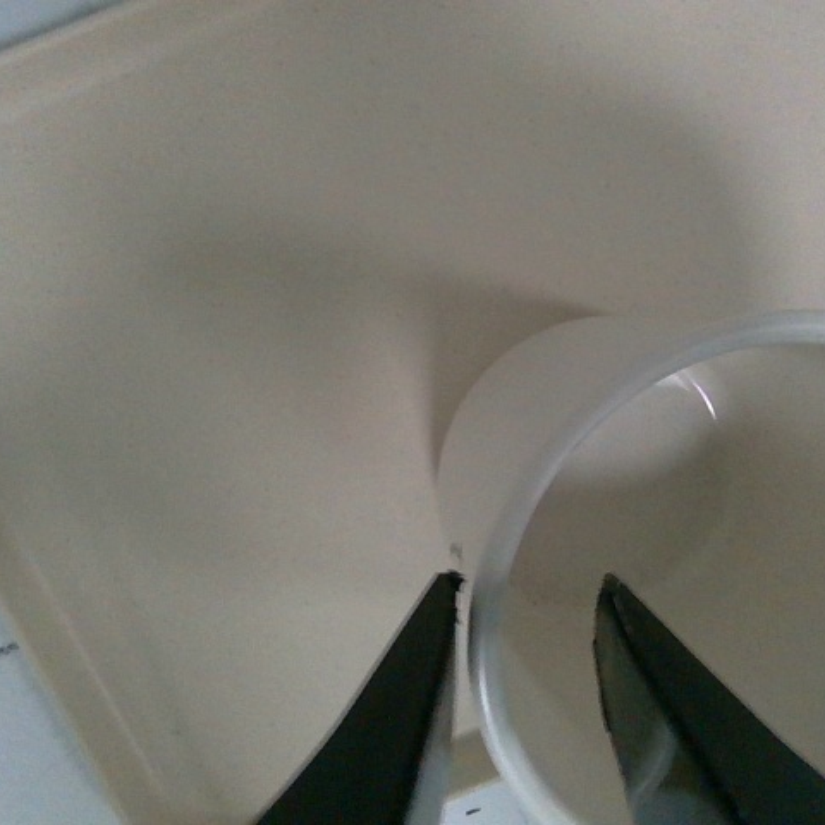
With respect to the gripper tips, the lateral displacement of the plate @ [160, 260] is 0.08 meters left.
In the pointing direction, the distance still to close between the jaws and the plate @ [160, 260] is 0.08 meters.
